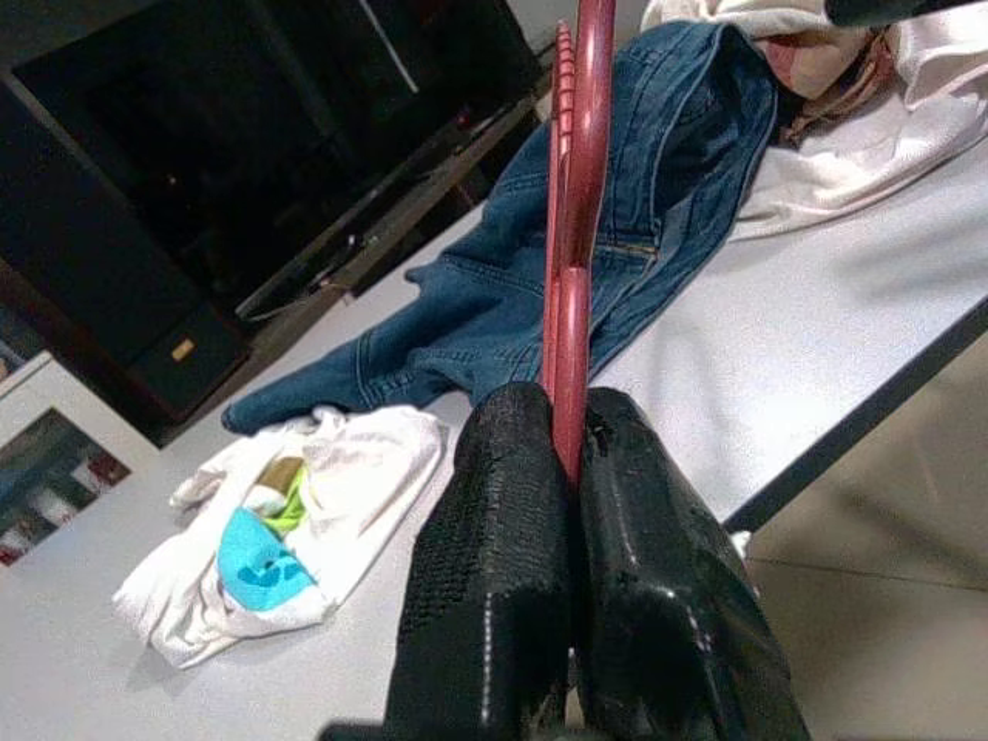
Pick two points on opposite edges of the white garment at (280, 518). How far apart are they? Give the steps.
True size ≈ 19.9 cm
Edges: (172, 663), (357, 416)
Size in pixels = √((357 − 172)² + (663 − 416)²) = 309 px
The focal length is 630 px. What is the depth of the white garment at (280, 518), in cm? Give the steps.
Distance = focal length × true size ÷ size in pixels = 630 × 19.9 ÷ 309 = 40.6 cm
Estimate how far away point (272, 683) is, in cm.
34.8
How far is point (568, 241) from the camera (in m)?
0.080
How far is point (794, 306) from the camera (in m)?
0.343
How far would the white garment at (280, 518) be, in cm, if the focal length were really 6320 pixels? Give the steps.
Distance = focal length × true size ÷ size in pixels = 6320 × 19.9 ÷ 309 = 407.0 cm
